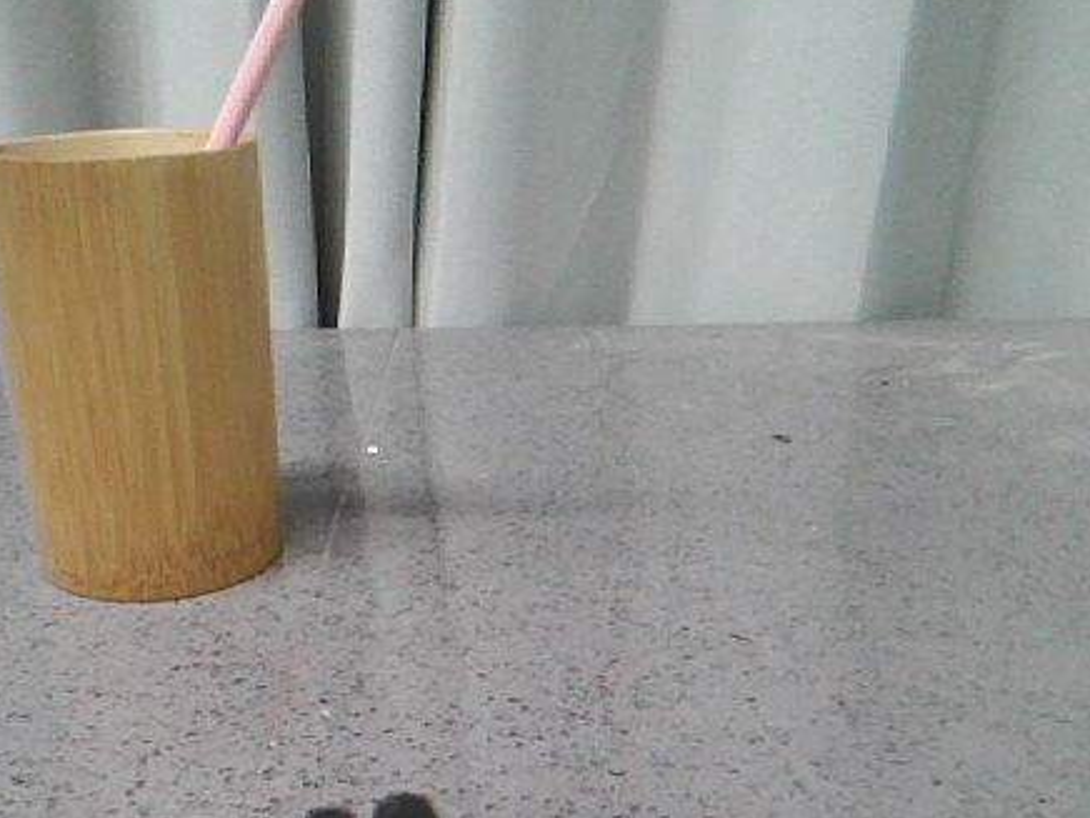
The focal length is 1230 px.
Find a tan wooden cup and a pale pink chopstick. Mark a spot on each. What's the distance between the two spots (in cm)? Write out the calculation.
Tan wooden cup: pixel (126, 251), depth ≈ 32.7 cm
Pale pink chopstick: pixel (268, 43), depth ≈ 32.3 cm
Difference across the image ≈ 6.5 cm
Depth difference = 32.7 - 32.3 = 0.4 cm
Distance = √(difference across the image² + depth difference²) = √(6.5² + 0.4²) = 6.5 cm
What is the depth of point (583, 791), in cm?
27.7
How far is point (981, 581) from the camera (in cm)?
36.8
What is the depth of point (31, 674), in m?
0.33
